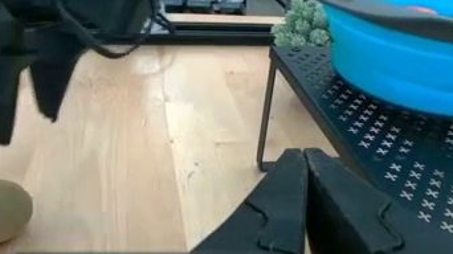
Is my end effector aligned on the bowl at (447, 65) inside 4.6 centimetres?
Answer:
no
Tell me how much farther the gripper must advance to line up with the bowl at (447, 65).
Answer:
about 6.0 inches
